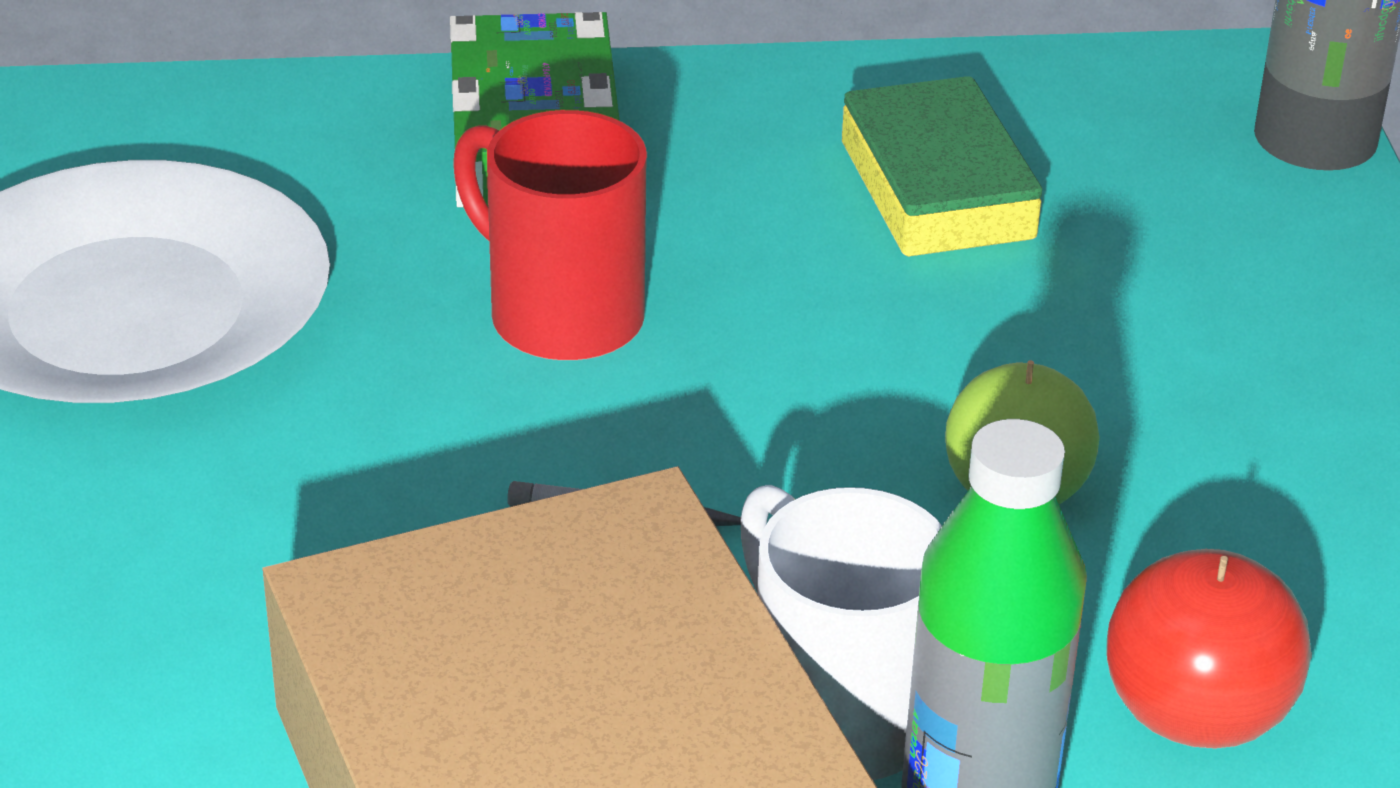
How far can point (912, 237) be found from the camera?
4.302 feet

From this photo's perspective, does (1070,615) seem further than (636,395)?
No

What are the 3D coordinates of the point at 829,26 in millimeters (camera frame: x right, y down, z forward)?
(135, -383, 2998)

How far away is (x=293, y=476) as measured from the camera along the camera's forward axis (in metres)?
1.188

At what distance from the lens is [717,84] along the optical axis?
1.433 metres

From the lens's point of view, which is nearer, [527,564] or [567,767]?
[567,767]

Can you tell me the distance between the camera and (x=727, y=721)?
38.59 inches

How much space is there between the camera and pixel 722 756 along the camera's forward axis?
3.173 ft

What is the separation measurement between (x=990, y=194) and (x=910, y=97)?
8.7 cm

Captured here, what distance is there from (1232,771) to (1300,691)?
0.040 meters

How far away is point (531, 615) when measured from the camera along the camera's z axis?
40.15 inches

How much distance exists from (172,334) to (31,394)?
8.1 centimetres

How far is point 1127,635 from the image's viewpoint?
1051mm

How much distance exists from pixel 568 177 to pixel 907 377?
17.4cm

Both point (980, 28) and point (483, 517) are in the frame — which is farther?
point (980, 28)

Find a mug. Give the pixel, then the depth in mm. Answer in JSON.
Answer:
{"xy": [845, 572], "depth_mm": 1083}

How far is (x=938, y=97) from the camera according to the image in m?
1.373

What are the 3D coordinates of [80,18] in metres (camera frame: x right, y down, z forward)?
(-0.642, -0.389, 2.980)
